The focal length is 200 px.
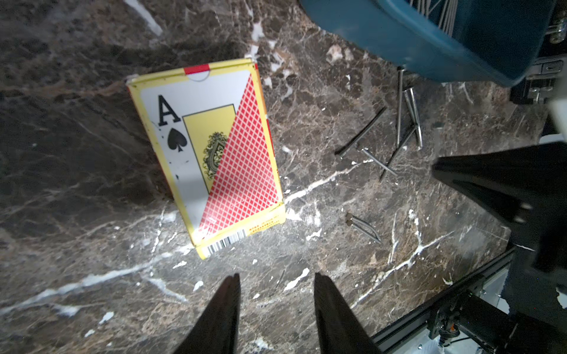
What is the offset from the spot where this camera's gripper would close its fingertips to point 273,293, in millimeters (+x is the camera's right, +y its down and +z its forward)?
(-5, 55, 90)

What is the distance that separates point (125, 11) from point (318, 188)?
16.7 centimetres

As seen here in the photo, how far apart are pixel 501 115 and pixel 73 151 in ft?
1.753

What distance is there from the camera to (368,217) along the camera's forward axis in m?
0.226

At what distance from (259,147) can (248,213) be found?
0.138ft

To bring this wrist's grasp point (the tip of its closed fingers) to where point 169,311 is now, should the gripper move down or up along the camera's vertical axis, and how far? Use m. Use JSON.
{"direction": "down", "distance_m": 0.044}

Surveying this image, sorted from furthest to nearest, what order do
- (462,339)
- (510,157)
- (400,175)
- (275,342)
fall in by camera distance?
(462,339) > (400,175) > (275,342) > (510,157)

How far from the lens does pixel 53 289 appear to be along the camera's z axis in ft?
0.364

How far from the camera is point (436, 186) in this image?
280 mm

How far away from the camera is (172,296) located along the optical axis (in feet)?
0.468

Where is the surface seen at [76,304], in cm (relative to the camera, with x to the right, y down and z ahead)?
(-11.9, 7.4, 11.7)

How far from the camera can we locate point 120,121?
108 mm

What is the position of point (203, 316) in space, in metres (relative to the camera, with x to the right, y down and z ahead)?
(-0.026, 0.047, 0.069)

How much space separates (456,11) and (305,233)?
272mm

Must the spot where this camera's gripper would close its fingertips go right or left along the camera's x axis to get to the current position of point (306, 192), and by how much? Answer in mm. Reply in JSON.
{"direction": "right", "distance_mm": 25}

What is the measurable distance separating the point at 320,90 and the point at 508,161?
14.7cm

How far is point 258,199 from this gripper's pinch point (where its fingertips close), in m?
0.054

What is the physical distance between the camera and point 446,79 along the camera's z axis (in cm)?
19.5

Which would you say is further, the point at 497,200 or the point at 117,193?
the point at 497,200

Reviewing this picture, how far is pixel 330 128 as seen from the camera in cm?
17.4

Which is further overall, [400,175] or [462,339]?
[462,339]

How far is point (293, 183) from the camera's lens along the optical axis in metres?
0.169

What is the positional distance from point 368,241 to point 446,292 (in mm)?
295

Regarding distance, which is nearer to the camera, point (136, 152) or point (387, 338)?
point (136, 152)

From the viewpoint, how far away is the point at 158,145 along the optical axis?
10.2 cm

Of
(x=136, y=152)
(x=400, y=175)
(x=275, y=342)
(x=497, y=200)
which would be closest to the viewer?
(x=136, y=152)

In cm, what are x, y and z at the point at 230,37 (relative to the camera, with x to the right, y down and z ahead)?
(-3.0, -7.8, 12.4)
